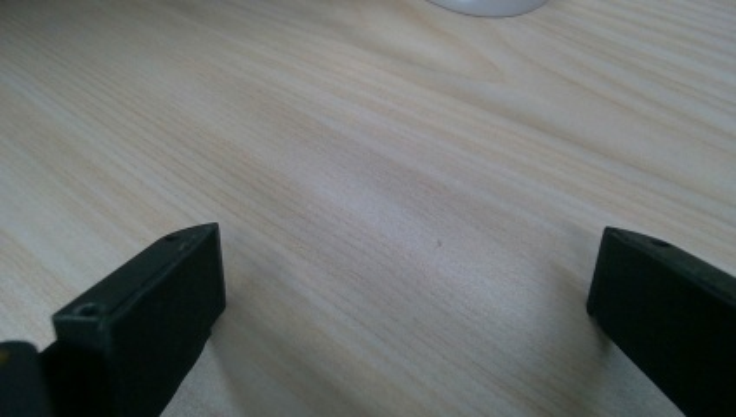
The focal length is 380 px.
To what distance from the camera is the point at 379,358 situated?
93mm

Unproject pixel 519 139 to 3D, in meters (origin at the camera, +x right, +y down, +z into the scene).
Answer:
(0.050, -0.022, 0.123)

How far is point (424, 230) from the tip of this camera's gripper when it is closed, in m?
0.008

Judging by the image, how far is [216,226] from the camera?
0.264 feet

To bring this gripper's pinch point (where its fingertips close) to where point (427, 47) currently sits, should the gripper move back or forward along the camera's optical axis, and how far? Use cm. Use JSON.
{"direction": "forward", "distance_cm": 3.0}

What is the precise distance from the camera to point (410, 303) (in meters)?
0.10

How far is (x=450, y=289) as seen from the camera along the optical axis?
0.10 m

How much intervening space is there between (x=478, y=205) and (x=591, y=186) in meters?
0.04

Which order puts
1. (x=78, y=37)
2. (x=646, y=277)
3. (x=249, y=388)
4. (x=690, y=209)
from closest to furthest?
(x=646, y=277)
(x=249, y=388)
(x=690, y=209)
(x=78, y=37)

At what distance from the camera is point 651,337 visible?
0.07 m

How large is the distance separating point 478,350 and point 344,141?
7.3 centimetres

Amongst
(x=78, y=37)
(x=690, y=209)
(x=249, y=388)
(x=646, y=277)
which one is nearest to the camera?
(x=646, y=277)

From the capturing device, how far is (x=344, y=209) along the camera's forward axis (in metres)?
0.11

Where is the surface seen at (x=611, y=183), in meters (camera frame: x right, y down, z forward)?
(0.075, -0.008, 0.116)

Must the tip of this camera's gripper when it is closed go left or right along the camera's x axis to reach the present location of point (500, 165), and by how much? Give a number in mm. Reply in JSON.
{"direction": "right", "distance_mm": 33}

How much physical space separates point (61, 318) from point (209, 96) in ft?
0.32

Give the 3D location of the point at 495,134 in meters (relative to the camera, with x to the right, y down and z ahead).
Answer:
(0.042, -0.024, 0.124)

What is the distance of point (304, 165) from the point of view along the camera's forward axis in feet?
0.39

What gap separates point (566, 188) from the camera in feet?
0.38

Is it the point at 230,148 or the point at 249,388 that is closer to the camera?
the point at 249,388

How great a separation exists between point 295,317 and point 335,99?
74mm

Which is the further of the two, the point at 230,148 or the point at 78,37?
the point at 78,37

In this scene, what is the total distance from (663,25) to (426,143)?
0.11 metres

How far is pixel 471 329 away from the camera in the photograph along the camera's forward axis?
3.80 inches

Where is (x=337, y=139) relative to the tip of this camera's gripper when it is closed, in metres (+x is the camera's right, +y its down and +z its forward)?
(-0.018, -0.029, 0.011)

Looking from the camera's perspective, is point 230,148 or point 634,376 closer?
point 634,376

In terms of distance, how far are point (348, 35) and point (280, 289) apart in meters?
0.10
